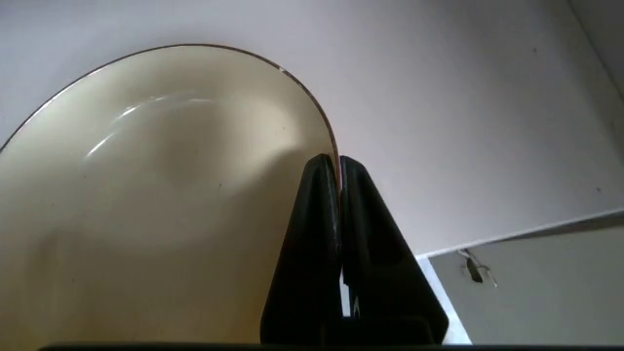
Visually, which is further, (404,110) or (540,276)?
(540,276)

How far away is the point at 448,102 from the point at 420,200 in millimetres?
51

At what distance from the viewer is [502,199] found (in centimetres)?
14.9

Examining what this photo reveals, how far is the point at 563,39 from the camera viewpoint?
6.46 inches

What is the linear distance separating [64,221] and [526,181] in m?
0.214

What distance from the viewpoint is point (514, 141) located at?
15.4 centimetres

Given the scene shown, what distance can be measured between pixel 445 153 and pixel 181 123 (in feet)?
0.421

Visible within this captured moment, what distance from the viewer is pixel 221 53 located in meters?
0.143

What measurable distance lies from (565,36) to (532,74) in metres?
0.029

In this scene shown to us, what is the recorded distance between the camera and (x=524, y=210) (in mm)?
148

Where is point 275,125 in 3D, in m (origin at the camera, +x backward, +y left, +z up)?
(-0.147, 0.016, 0.022)

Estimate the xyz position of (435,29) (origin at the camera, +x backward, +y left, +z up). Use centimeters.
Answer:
(-16.4, -6.5, 7.5)

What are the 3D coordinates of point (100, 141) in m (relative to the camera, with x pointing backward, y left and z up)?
(-0.155, 0.102, 0.016)

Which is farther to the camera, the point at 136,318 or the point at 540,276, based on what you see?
the point at 540,276

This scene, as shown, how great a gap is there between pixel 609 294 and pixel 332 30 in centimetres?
22.3

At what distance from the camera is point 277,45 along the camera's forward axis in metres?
0.162

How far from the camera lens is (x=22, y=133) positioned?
0.137 m

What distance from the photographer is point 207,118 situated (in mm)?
154

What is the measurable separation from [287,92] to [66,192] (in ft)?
0.364

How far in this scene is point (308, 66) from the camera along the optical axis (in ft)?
0.516
